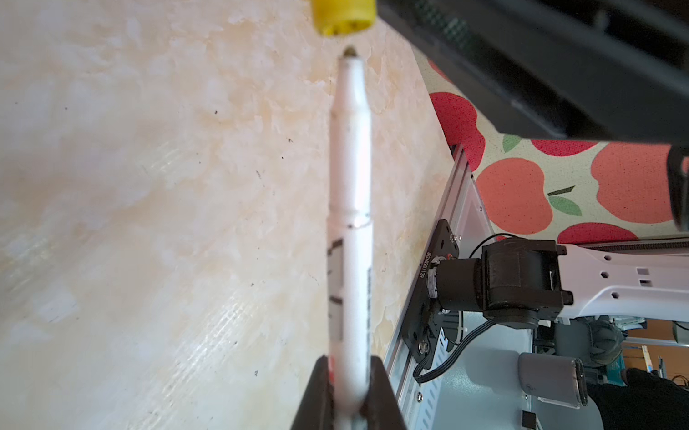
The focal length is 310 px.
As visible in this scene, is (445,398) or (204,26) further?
(445,398)

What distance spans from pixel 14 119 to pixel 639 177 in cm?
75.7

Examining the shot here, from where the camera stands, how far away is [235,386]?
20.0 cm

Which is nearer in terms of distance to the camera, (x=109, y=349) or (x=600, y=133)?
(x=600, y=133)

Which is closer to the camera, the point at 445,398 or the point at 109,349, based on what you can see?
the point at 109,349

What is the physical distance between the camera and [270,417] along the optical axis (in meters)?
0.218

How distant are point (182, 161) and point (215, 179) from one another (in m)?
0.023

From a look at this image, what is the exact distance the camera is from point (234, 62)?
225 millimetres

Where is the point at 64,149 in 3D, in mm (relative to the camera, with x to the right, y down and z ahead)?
(-135, -30, 147)

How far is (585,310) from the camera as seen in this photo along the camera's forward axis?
30.0 centimetres

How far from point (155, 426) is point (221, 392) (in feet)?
0.118

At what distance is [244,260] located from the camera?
0.704ft

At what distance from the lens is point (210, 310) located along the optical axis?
0.193 meters

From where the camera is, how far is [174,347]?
176 millimetres

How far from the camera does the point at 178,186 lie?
185 mm

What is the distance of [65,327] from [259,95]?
177 millimetres

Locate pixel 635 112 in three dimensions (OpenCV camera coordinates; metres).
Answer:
(0.054, -0.018, 0.055)
